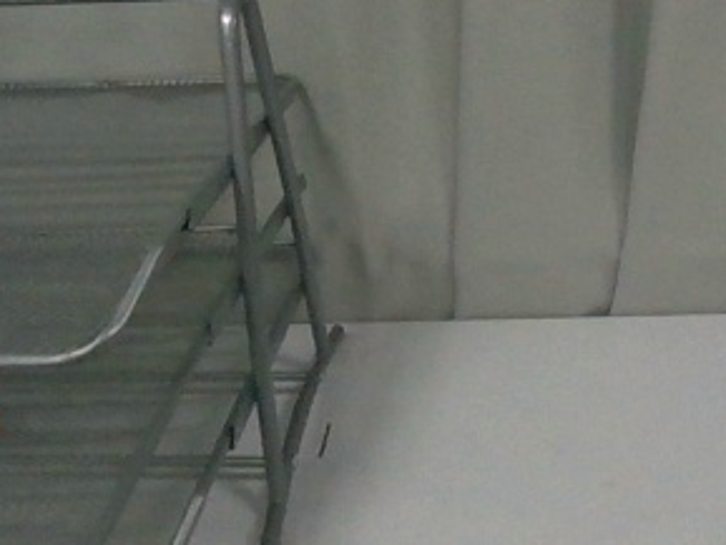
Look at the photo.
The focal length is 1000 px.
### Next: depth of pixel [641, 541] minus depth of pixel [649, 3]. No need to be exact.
Approx. -13 cm.

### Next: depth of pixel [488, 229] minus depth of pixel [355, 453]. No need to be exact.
Approx. 11 cm.

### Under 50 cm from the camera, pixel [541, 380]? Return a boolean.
False

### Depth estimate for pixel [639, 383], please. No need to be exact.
Approx. 63 cm.

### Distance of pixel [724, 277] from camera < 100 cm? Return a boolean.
True

